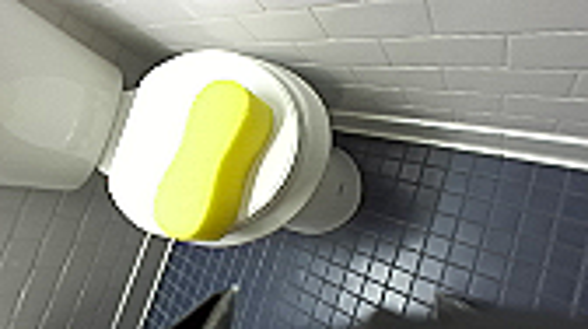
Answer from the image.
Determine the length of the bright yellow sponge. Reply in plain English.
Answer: The length of the bright yellow sponge is about 217 millimeters.
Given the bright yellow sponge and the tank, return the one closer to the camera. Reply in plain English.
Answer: Between the bright yellow sponge and the tank, the one closer to the camera is the bright yellow sponge.
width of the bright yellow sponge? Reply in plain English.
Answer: The real-world width of the bright yellow sponge is close to 113 millimeters.
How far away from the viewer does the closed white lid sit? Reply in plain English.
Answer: The estimated depth of the closed white lid from the camera is 641 millimeters.
